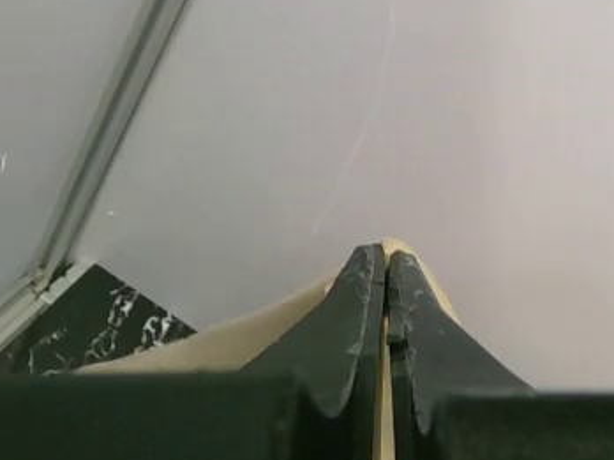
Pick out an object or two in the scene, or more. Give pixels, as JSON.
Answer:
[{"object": "cloth", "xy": [184, 349]}]

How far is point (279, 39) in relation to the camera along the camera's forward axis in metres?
0.634

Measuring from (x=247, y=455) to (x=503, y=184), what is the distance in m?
0.624

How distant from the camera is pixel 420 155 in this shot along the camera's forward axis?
643 mm

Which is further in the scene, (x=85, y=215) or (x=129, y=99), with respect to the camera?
(x=85, y=215)

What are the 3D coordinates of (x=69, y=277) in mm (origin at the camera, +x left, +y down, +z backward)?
(273, 54, -848)

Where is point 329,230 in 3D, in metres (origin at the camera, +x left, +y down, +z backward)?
(-0.025, -0.001, -0.730)

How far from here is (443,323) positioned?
0.332 ft

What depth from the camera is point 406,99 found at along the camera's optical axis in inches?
24.35

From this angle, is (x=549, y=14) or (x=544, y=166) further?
(x=544, y=166)

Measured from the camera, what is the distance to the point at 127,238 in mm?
845

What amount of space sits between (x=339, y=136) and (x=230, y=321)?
1.002 feet

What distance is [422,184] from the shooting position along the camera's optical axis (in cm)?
66.0

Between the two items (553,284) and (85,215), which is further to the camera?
(85,215)

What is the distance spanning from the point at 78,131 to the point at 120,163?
0.094 meters

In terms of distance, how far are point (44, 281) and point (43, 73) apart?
0.353 m

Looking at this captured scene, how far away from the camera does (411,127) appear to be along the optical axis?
632 millimetres

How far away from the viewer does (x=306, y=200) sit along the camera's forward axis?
0.719 m
